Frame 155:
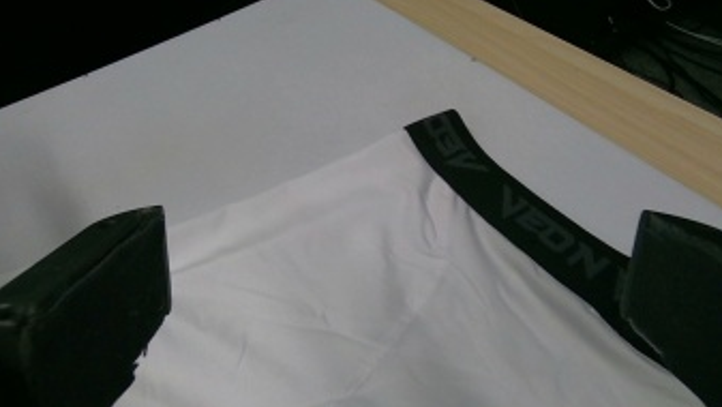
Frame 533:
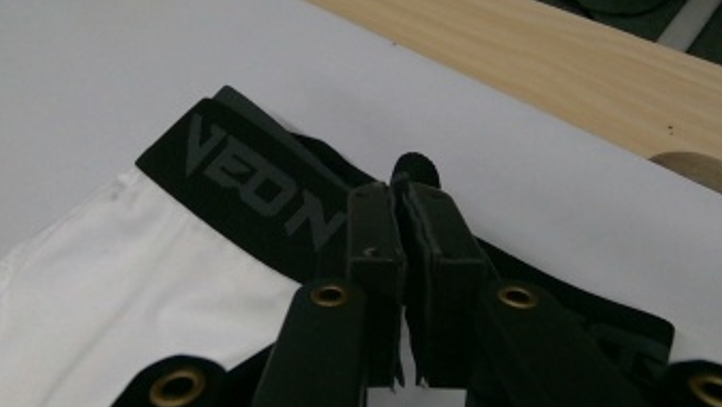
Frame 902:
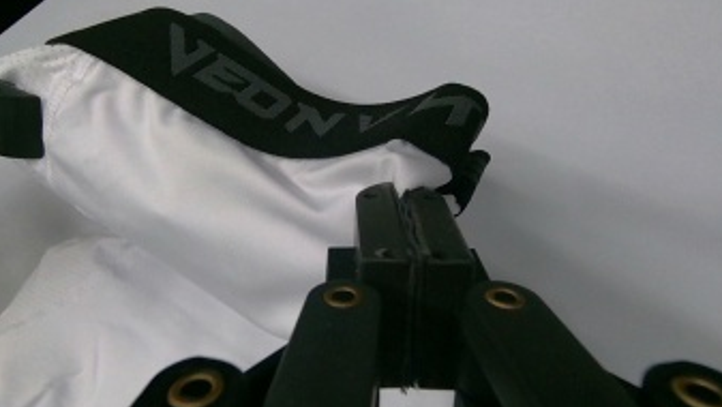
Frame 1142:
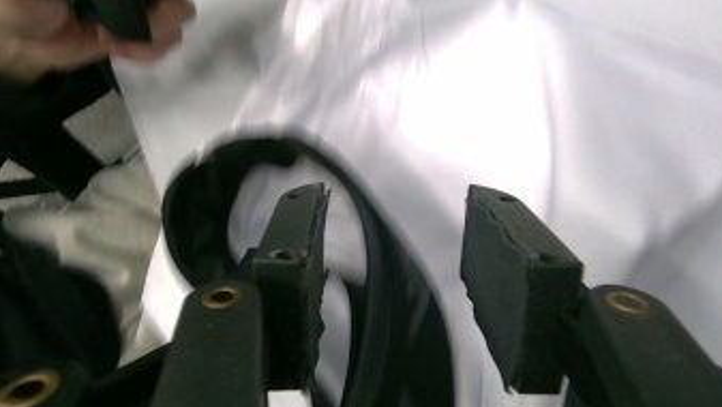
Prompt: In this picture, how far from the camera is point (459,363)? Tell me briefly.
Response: Roughly 163 millimetres.

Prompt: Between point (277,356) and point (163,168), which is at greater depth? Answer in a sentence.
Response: I'd go with point (163,168).

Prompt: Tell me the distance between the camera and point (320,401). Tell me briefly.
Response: 174 millimetres or so.

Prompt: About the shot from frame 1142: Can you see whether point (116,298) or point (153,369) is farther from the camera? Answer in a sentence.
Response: Point (116,298) is further away.

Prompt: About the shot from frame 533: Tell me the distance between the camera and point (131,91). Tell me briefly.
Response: Roughly 232 millimetres.

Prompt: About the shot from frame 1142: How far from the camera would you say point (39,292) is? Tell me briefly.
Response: 329 millimetres, roughly.

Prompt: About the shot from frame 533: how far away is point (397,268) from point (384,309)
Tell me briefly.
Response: Straight line: 8 millimetres.

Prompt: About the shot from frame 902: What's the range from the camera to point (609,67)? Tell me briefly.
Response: 213 millimetres.

